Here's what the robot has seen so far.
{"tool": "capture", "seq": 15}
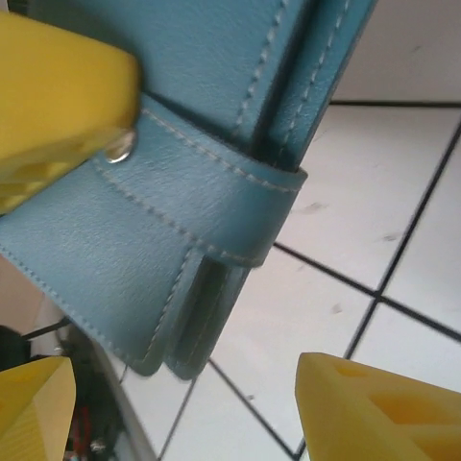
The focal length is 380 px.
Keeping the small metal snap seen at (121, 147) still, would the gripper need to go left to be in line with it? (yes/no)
yes
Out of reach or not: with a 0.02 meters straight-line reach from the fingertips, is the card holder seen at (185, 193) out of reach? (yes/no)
yes
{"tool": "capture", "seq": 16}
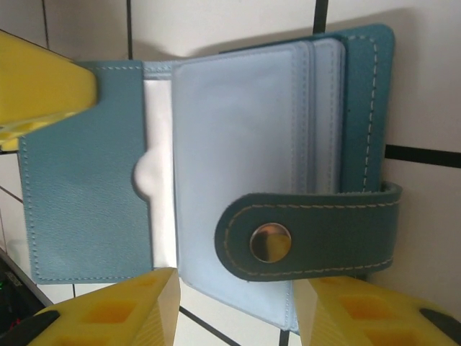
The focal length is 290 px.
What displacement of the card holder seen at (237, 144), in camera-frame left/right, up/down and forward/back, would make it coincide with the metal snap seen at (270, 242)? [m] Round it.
0.01 to the right, 0.03 down and 0.03 back
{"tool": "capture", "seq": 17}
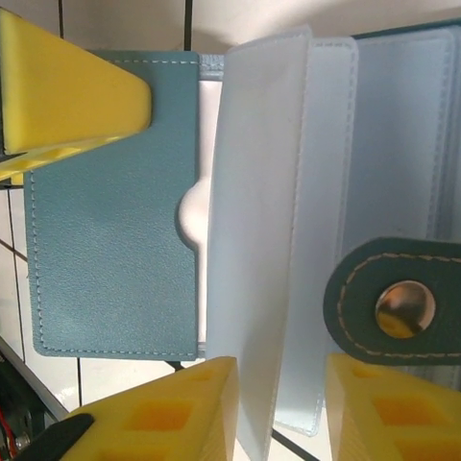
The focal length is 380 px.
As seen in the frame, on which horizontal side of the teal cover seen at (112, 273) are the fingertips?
right
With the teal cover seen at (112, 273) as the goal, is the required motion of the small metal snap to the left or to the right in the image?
left
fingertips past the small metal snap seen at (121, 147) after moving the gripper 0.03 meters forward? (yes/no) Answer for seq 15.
yes
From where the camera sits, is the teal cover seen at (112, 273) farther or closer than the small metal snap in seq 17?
farther
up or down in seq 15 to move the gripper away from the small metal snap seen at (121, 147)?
down
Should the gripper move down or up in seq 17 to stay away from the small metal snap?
down
